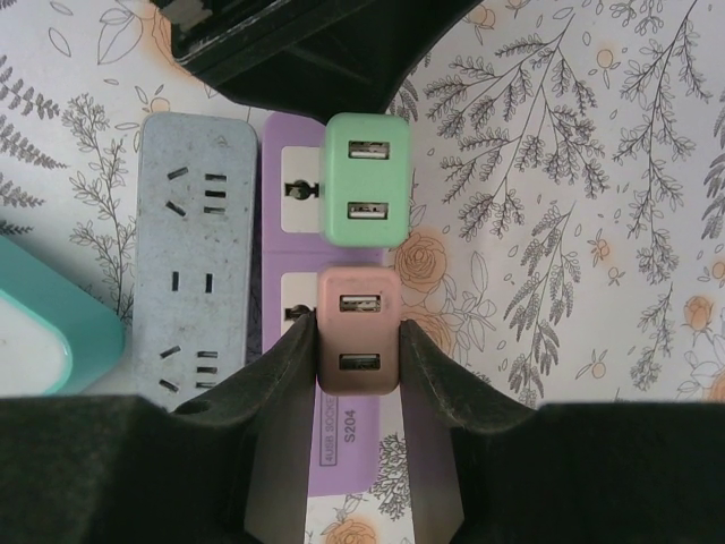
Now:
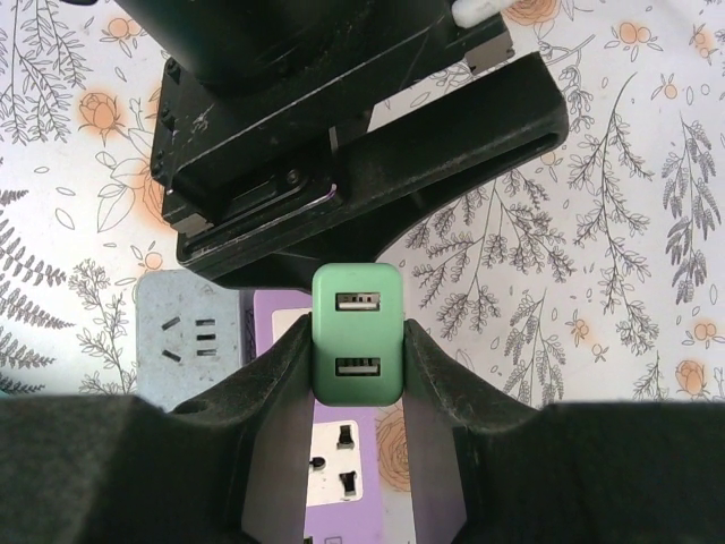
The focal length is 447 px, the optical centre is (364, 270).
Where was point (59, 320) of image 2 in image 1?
[50, 158]
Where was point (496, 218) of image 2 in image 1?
[538, 118]
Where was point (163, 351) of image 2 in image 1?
[167, 203]
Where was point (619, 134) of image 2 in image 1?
[686, 44]
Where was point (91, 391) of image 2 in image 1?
[83, 241]
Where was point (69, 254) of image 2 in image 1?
[64, 84]
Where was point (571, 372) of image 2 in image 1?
[583, 291]
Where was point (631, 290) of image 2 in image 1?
[660, 217]
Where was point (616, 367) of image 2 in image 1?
[628, 293]
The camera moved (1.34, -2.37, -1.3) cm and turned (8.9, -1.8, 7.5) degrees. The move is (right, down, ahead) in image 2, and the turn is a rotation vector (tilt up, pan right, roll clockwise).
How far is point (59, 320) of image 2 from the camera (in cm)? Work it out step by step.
Same point in image 1: (50, 158)
Lens distortion: small
Without the rotation = (50, 158) rotated by (-8.9, 1.8, -7.5) degrees = (69, 270)
Disparity in y = 270 − 320 = -50 px
Pixels from centre = 270 − 270 = 0 px
Depth = (focal length × move down − pixels from centre × move ahead) ÷ disparity = (447 × (-2.37) − 0 × (-1.3)) ÷ (-50) = (-1059.39 − 0) ÷ (-50) = -1059.39 ÷ (-50) = 21.2 cm
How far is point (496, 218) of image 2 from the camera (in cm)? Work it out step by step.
Same point in image 1: (538, 118)
Lens distortion: small
Without the rotation = (538, 118) rotated by (-8.9, 1.8, -7.5) degrees = (530, 169)
Disparity in y = 169 − 218 = -49 px
Pixels from centre = 169 − 270 = -101 px
Depth = (focal length × move down − pixels from centre × move ahead) ÷ disparity = (447 × (-2.37) − (-101) × (-1.3)) ÷ (-49) = (-1059.39 − 131.3) ÷ (-49) = -1190.69 ÷ (-49) = 24.3 cm
